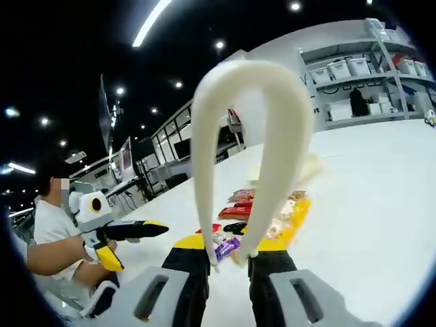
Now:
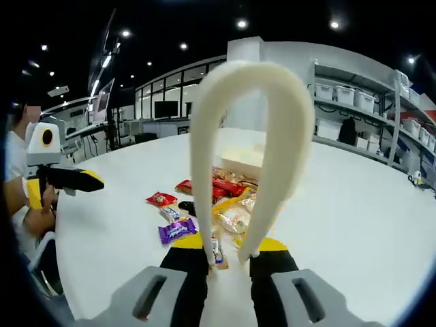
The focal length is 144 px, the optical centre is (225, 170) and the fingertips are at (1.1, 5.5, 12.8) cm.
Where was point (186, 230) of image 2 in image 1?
[233, 246]
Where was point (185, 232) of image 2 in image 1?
[233, 248]
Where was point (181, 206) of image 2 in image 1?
[226, 230]
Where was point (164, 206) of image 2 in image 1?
[212, 233]
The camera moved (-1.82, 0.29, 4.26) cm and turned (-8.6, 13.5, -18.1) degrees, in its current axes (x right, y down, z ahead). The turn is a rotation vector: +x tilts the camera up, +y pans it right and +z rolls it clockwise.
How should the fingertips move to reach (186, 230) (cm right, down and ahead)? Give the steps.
In image 1: (233, 246)
Lens distortion: too large to triangulate
Depth by eye ≈ 14.8 cm
Right of the camera ≈ -4.4 cm
Down from the camera ≈ 6.8 cm
From the fingertips = (right, down, depth) − fingertips = (-4.4, 6.8, 14.8) − (1.1, 5.5, 12.8) = (-5.5, 1.3, 2.0) cm
Between the fingers? no
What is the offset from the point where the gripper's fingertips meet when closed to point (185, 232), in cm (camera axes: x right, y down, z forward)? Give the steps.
In image 1: (233, 248)
Lens distortion: too large to triangulate
Depth by eye ≈ 14.6 cm
Right of the camera ≈ -4.5 cm
Down from the camera ≈ 7.0 cm
From the fingertips = (right, down, depth) − fingertips = (-4.5, 7.0, 14.6) − (1.1, 5.5, 12.8) = (-5.6, 1.5, 1.8) cm
Between the fingers? no
